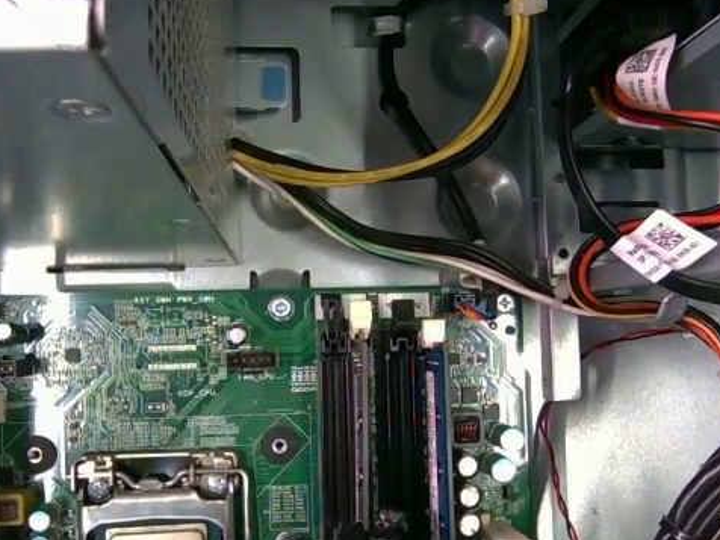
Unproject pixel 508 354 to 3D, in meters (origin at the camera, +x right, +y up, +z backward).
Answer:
(0.049, -0.028, -0.197)

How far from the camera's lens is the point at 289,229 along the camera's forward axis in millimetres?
203

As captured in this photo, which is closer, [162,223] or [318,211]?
[162,223]

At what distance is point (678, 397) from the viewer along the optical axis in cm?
22.0

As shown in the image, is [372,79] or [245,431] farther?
[372,79]

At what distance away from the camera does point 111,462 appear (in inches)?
6.88

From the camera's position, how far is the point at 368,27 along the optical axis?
0.215 meters

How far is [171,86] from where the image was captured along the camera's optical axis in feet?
0.273

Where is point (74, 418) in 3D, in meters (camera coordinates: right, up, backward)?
(-0.088, -0.046, -0.178)

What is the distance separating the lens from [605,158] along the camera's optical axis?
0.214m

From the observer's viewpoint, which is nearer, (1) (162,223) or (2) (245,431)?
(1) (162,223)

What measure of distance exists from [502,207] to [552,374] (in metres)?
0.060

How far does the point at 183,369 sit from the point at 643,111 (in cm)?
14.6

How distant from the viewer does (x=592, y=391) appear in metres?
0.215

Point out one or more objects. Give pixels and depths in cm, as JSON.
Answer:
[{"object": "motherboard", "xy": [186, 342], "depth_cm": 18.5}]

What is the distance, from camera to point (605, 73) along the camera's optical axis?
165mm

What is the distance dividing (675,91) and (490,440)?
0.365ft

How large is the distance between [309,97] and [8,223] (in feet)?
0.385
